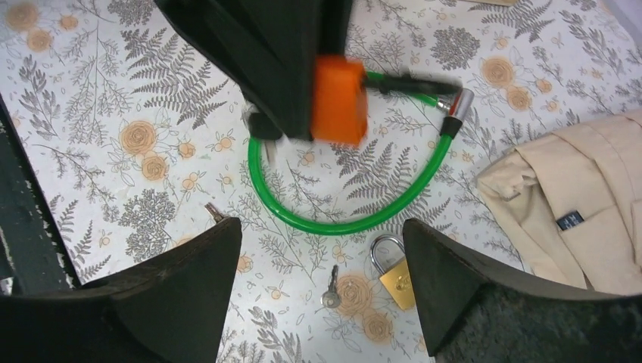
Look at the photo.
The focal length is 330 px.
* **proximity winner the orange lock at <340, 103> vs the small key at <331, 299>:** orange lock
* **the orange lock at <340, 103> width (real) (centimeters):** 2.4
